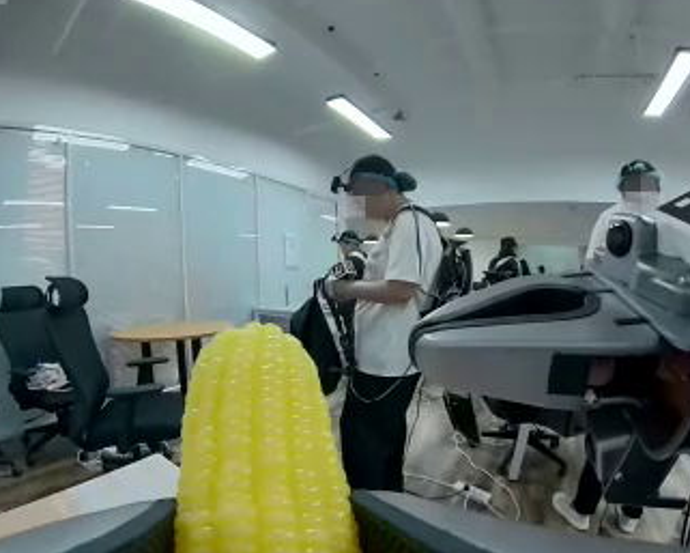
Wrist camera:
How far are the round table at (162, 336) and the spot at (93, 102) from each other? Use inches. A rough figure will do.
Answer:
Approx. 83 in
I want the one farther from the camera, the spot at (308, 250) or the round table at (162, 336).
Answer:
The spot at (308, 250)
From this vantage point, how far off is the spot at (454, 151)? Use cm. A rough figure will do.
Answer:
Approx. 482 cm
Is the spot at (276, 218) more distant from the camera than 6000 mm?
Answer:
No
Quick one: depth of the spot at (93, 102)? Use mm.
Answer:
Approx. 2079 mm
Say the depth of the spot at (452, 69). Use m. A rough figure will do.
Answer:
Approx. 3.85 m
